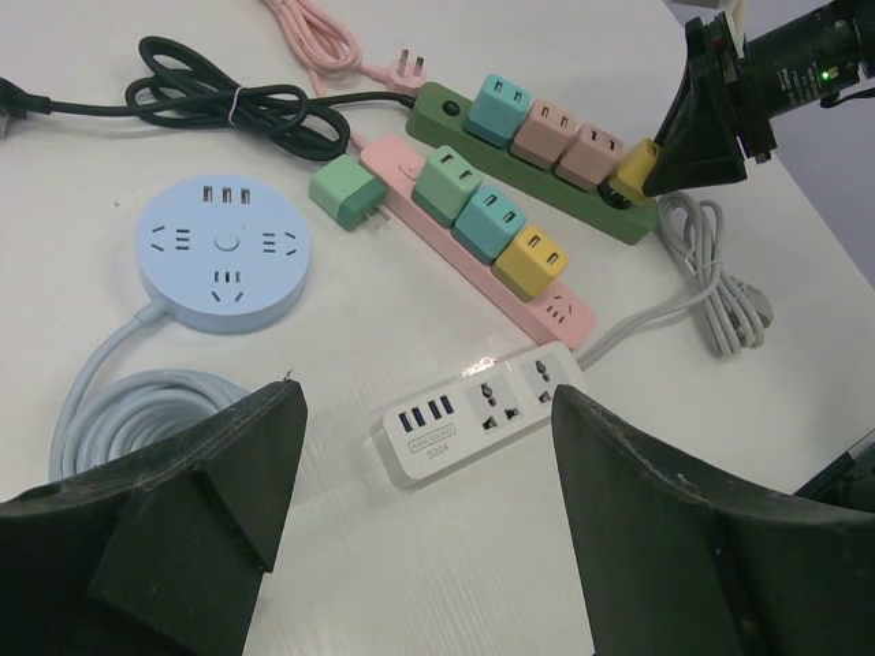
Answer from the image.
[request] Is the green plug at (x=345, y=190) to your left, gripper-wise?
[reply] Yes
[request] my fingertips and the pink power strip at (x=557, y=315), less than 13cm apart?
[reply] No
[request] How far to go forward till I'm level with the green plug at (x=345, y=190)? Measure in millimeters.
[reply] Around 251mm forward.
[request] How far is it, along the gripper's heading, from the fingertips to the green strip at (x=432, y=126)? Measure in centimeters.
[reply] Roughly 34.7cm ahead of the tips.
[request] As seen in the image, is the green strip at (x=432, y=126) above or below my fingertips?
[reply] In the image, the green strip at (x=432, y=126) is above the fingertips.
